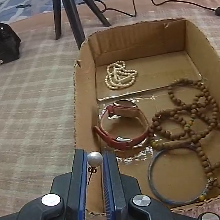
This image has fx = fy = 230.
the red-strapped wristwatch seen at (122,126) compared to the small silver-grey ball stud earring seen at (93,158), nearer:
The small silver-grey ball stud earring
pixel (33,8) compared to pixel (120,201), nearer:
Pixel (120,201)
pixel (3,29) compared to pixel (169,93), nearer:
Pixel (169,93)
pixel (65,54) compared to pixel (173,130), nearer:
Pixel (173,130)
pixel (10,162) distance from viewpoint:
284 mm
